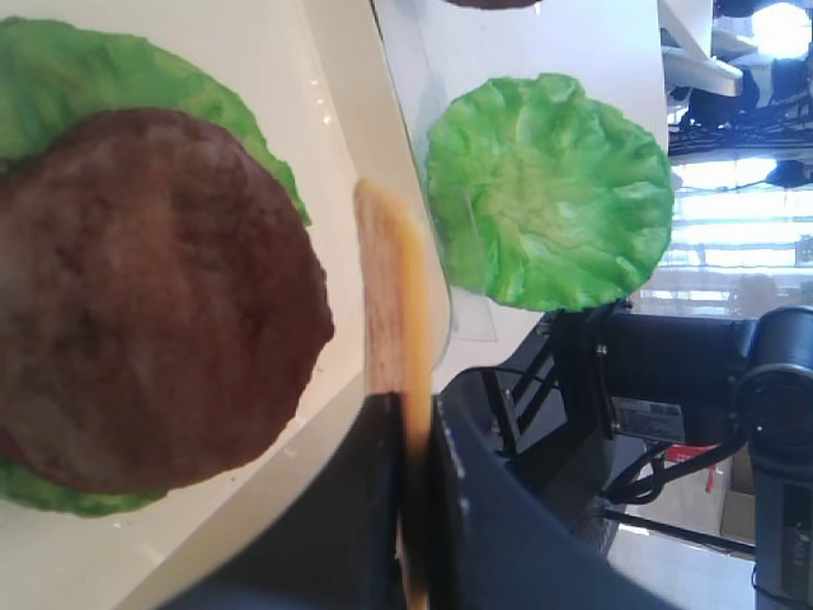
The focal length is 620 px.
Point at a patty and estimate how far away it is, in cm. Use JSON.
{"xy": [141, 291], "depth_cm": 14.2}
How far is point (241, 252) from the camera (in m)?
0.161
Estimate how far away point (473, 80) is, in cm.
33.1
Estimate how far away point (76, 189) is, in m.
0.130
